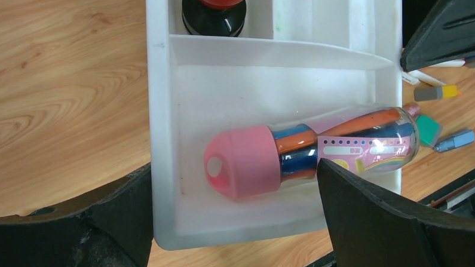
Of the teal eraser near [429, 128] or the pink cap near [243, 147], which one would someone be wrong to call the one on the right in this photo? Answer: the pink cap
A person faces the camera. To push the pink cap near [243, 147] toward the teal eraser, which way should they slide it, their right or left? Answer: left
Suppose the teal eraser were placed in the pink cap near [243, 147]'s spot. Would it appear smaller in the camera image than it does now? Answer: no
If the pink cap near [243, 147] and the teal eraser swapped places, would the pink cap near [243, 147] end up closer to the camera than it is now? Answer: no
